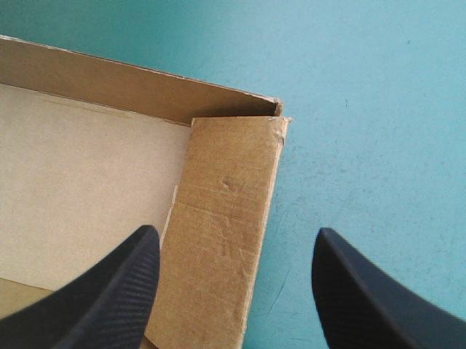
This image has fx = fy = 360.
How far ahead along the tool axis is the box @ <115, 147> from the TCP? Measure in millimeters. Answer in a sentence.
The approach-axis offset between the TCP and the box @ <115, 147> is 225 millimeters.
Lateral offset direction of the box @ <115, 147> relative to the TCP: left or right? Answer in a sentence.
The side of the gripper that the box @ <115, 147> is on is the left.
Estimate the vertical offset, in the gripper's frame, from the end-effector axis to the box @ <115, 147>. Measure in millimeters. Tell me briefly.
You'd move 40 millimeters down.
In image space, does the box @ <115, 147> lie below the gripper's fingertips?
No.
